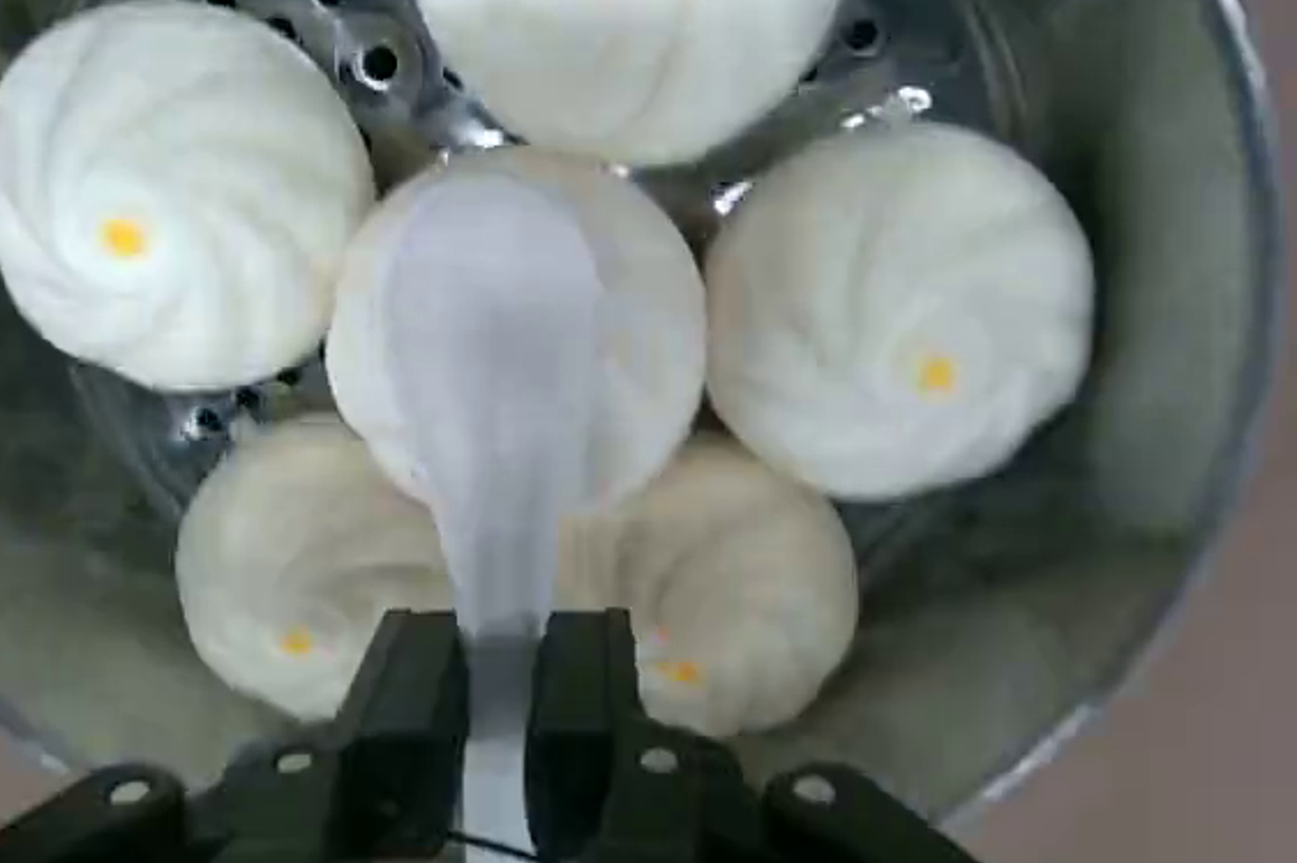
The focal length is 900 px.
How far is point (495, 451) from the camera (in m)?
0.14
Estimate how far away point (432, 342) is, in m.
0.14
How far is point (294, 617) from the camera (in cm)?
19.5
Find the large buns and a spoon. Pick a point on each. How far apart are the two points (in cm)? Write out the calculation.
Large buns: at (167, 194), depth: about 16.1 cm
Spoon: at (492, 391), depth: about 14.1 cm
Difference across the image: about 7.0 cm
Depth difference = 16.1 - 14.1 = 2.0 cm
Straight-line distance = sqrt(difference across the image^2 + depth difference^2) = sqrt(7.0^2 + 2.0^2) = 7.3 cm
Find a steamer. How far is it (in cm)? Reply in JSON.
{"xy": [1180, 391], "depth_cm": 15.2}
